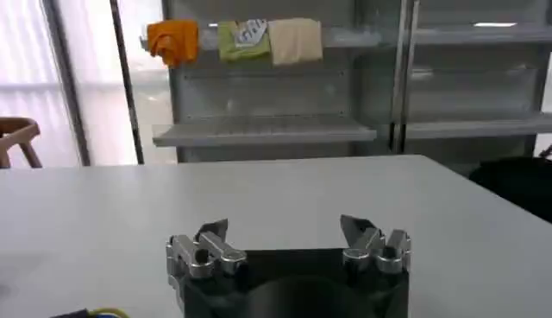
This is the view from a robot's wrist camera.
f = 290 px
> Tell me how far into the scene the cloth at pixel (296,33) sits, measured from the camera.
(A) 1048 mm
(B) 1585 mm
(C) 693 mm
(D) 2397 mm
A
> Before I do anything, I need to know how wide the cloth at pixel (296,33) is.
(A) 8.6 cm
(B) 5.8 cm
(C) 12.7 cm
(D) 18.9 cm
D
